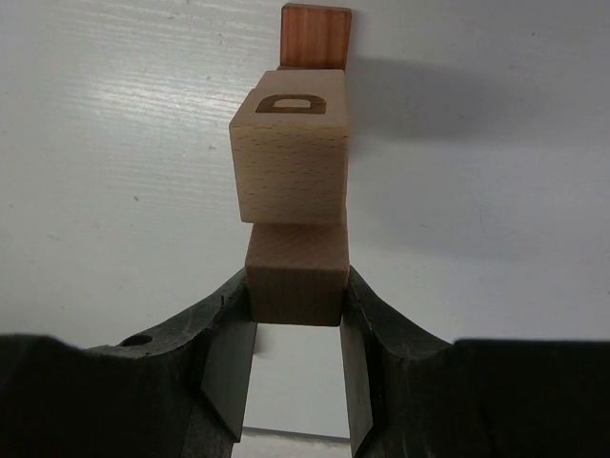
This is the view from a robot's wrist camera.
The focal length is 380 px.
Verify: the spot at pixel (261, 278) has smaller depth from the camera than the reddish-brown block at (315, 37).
yes
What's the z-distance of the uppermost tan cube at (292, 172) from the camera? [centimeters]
9.6 centimeters
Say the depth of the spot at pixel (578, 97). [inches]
7.1 inches
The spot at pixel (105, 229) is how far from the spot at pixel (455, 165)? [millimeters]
224 millimeters
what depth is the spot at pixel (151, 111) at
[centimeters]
19.8 centimeters
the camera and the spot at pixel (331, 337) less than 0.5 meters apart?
yes
